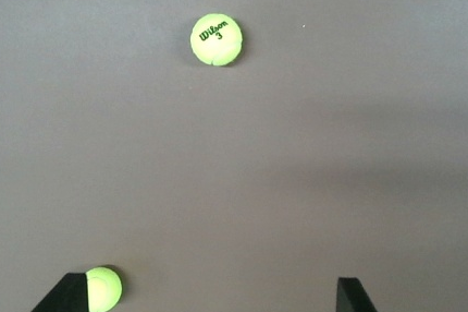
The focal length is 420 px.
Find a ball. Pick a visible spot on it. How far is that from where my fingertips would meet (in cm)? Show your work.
Where the fingertips would meet: pixel (213, 300), depth ≈ 16.4 cm
Ball: pixel (216, 37), depth ≈ 54.2 cm
Ahead = object depth - fingertip depth = 54.2 - 16.4 = 37.8 cm
Right of the fingertips ≈ -2.0 cm
Down from the fingertips ≈ -19.5 cm
Total distance = √(ahead² + right² + down²) = √(37.8² + (-2.0)² + (-19.5)²) = 42.6 cm
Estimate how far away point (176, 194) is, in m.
0.650
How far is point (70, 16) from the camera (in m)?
0.604
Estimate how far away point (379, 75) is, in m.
0.604
